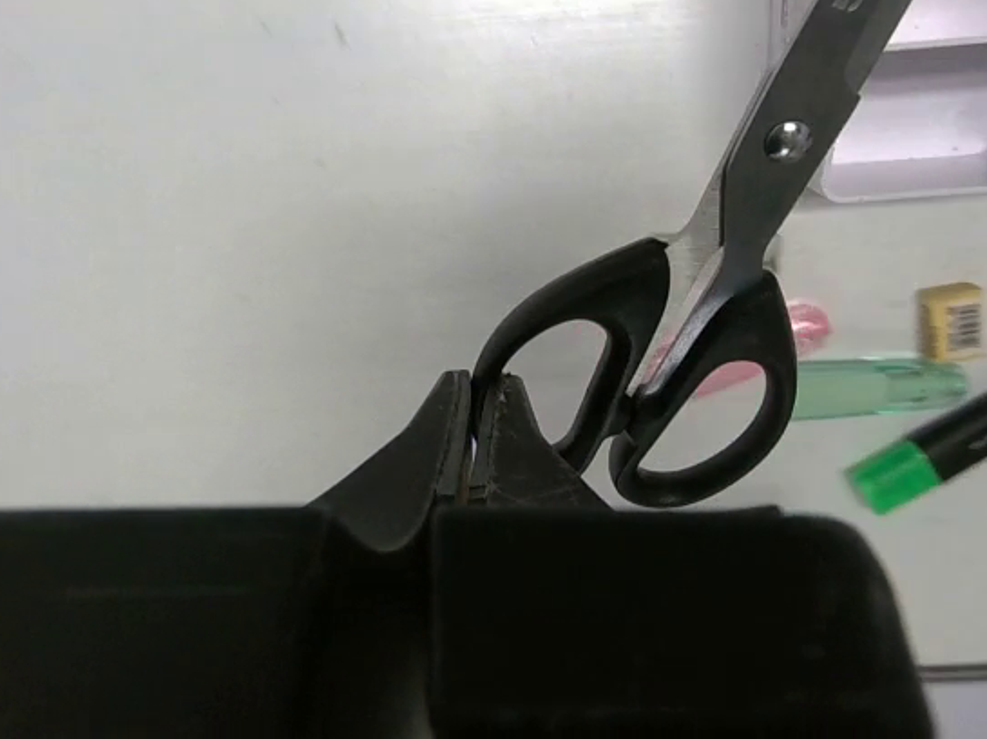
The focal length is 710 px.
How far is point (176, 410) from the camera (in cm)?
35.1
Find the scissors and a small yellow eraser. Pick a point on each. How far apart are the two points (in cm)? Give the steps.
Scissors: pixel (694, 287), depth ≈ 12.7 cm
Small yellow eraser: pixel (951, 321), depth ≈ 30.7 cm
Difference in the image plane ≈ 16.0 cm
Depth difference = 30.7 − 12.7 = 18.0 cm
Straight-line distance = √(difference in the image plane² + depth difference²) = √(16.0² + 18.0²) = 24.1 cm
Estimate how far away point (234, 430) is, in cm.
35.3
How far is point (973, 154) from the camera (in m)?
0.294
